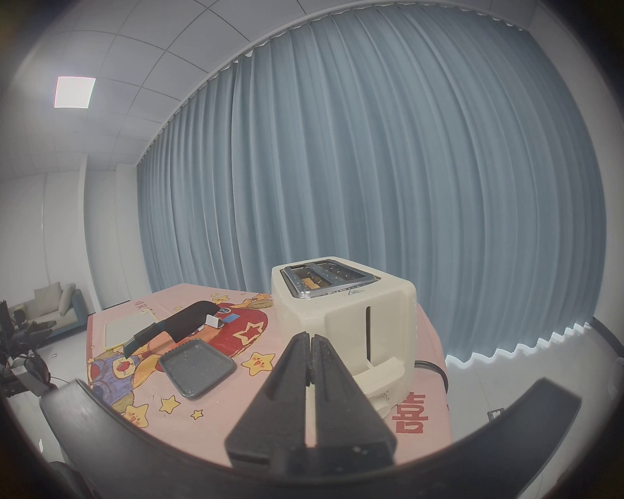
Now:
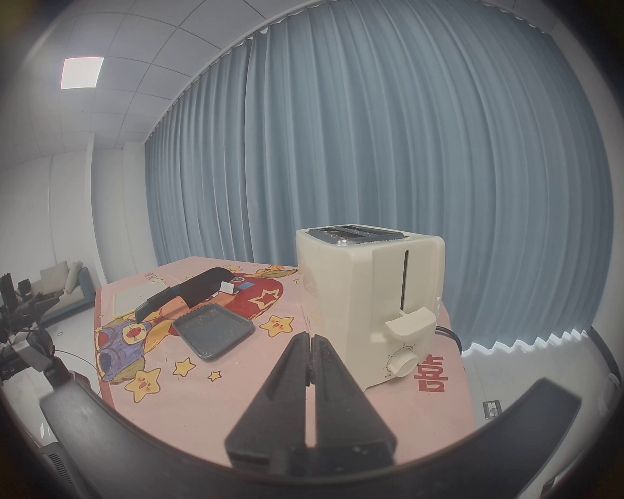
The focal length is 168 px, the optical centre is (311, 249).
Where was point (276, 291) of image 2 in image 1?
[260, 324]
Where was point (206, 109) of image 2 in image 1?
[195, 133]
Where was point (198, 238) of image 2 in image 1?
[189, 262]
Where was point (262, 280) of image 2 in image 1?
[248, 311]
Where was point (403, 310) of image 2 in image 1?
[370, 362]
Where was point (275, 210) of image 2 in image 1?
[264, 233]
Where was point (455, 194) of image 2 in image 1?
[442, 207]
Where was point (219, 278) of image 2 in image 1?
[204, 311]
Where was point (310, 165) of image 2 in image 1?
[296, 188]
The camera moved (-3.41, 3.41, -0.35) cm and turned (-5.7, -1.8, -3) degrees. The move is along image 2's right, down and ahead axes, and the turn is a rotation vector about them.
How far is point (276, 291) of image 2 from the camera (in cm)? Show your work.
Same point in image 1: (260, 324)
Lens distortion: too large to triangulate
Depth ≈ 41.1 cm
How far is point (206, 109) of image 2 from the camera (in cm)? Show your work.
Same point in image 1: (195, 133)
Lens distortion: too large to triangulate
Depth ≈ 124.5 cm
